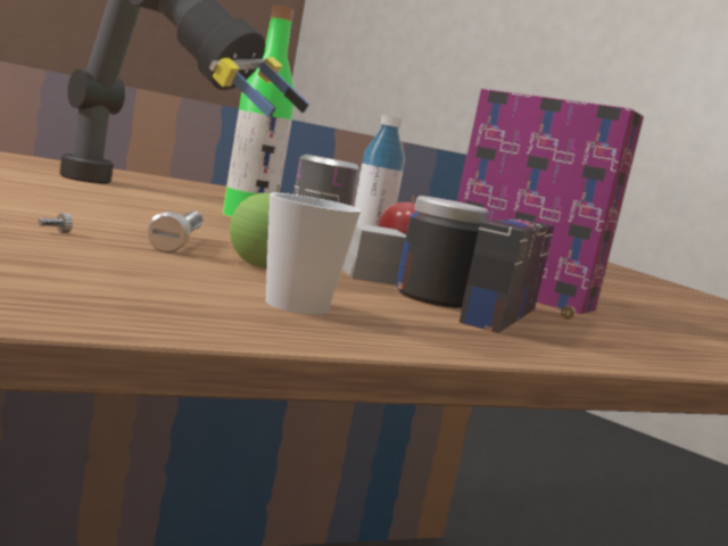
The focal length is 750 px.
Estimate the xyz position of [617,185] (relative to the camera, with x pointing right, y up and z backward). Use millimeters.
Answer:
(273, 94, -813)

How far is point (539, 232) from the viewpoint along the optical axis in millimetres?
711

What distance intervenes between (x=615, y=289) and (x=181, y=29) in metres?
0.69

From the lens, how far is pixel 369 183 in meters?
1.08

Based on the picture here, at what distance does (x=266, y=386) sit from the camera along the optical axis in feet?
1.53

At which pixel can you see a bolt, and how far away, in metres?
(172,230), 0.715 metres

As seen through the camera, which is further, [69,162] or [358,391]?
[69,162]

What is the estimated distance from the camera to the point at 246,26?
2.835 feet

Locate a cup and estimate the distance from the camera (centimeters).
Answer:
[306, 251], 56.9 centimeters

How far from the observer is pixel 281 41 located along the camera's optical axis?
105.5 cm

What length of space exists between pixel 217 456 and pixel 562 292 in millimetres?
1068

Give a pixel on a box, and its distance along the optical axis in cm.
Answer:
(505,273), 64.2 cm

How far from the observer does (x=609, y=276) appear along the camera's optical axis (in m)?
1.24

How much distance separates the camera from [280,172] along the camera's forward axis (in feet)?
3.57

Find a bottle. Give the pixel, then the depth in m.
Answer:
[261, 131], 1.052 m

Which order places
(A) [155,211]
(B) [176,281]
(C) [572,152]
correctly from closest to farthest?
(B) [176,281]
(C) [572,152]
(A) [155,211]

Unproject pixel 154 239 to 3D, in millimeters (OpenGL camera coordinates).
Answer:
(-200, 32, -717)

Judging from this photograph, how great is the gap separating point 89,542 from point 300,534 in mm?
479

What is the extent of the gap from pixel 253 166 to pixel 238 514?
3.189 ft

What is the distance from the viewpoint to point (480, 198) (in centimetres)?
88.1
